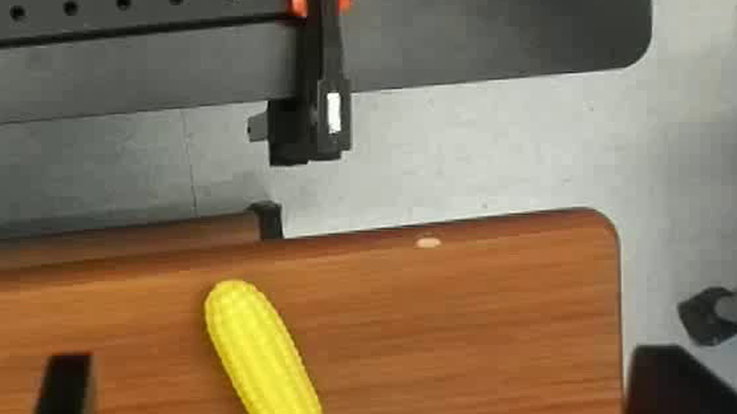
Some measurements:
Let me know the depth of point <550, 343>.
approximately 49.9 cm
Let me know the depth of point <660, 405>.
approximately 15.9 cm
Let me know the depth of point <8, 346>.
approximately 43.0 cm
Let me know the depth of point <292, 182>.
approximately 117.5 cm
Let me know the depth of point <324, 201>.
approximately 118.8 cm
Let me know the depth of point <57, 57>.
approximately 46.3 cm
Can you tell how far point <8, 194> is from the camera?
approximately 108.0 cm
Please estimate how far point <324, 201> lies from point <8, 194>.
approximately 37.5 cm
